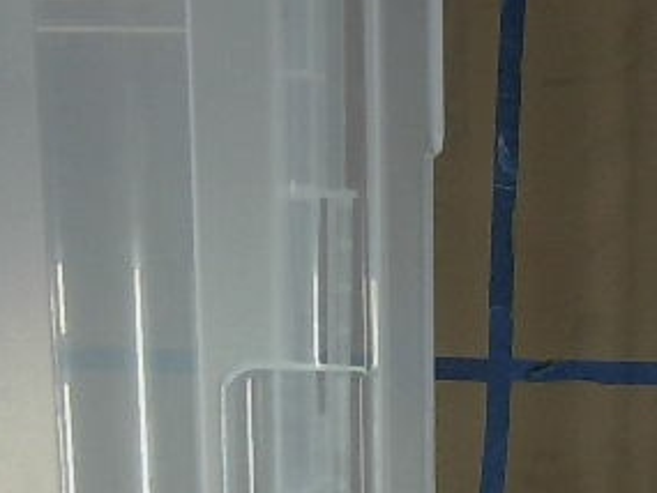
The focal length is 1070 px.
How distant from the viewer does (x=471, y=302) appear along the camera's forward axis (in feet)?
1.46

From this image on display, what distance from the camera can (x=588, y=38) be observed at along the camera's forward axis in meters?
0.43

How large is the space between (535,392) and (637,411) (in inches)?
1.73

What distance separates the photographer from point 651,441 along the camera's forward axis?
441mm

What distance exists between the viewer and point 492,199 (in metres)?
0.44

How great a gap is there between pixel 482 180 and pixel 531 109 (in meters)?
0.04

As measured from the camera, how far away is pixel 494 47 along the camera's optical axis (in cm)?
43.7

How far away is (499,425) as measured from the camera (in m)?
0.45

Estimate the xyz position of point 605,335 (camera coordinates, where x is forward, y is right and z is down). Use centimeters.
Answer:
(44.1, 11.6, 3.7)

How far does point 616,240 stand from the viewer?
1.436ft

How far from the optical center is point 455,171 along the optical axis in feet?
1.45

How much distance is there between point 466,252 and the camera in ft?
1.46

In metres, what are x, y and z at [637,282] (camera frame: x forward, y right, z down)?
(0.438, 0.128, 0.014)

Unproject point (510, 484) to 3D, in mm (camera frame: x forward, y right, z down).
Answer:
(448, 78, 102)
